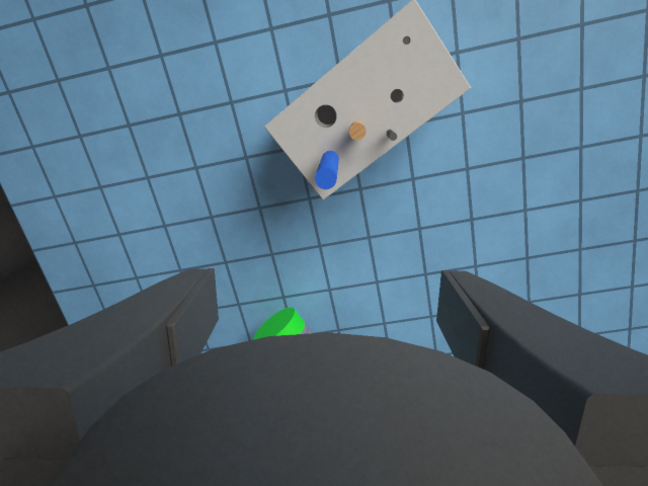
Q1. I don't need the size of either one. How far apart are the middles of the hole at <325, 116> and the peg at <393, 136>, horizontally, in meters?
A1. 0.041 m

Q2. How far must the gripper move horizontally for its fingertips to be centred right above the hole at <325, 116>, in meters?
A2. 0.039 m

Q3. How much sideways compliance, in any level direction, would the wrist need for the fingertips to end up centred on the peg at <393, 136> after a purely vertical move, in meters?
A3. 0.042 m

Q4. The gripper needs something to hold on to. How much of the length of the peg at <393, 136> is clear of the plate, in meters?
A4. 0.021 m

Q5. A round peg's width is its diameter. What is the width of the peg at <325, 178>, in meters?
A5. 0.011 m

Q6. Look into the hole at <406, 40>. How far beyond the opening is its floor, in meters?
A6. 0.004 m

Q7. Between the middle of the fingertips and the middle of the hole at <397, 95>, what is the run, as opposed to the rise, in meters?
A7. 0.061 m

